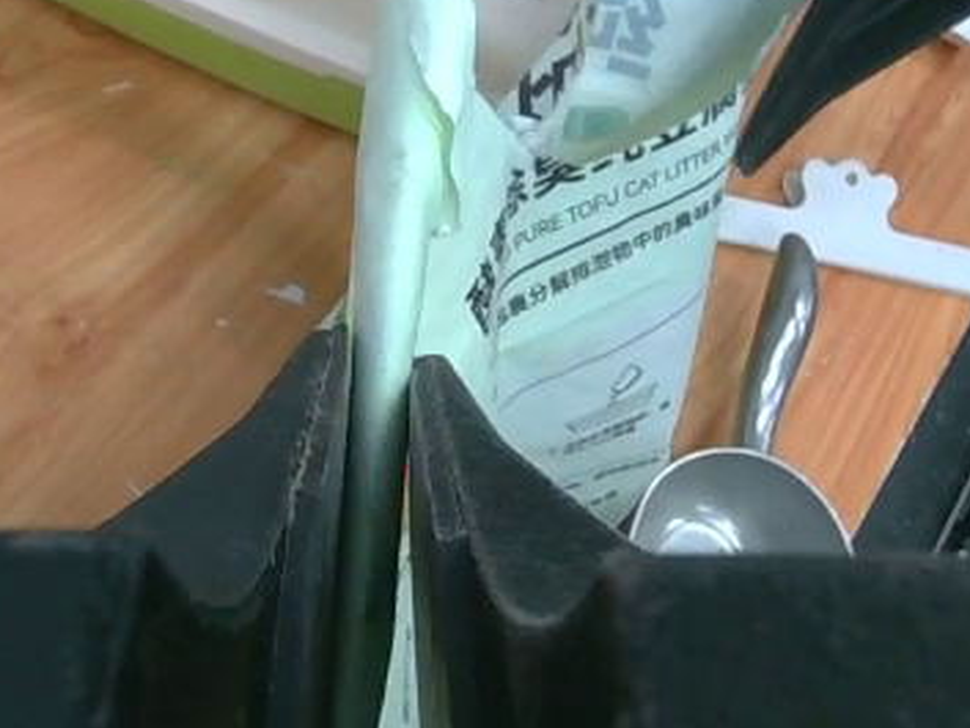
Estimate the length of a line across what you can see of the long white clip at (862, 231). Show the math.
Real size ~ 4.4 cm
Opposite edges: (853, 271), (875, 175)
Size in pixels = sqrt((875 - 853)**2 + (271 - 175)**2) = 98 px
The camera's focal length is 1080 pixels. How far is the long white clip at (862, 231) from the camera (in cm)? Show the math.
Depth = focal length * real size / size in pixels = 1080 * 4.4 / 98 = 48.5 cm
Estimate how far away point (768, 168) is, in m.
0.482
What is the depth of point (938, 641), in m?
0.032
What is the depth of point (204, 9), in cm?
36.3
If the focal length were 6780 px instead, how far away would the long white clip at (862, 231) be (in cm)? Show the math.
Depth = focal length * real size / size in pixels = 6780 * 4.4 / 98 = 304.4 cm
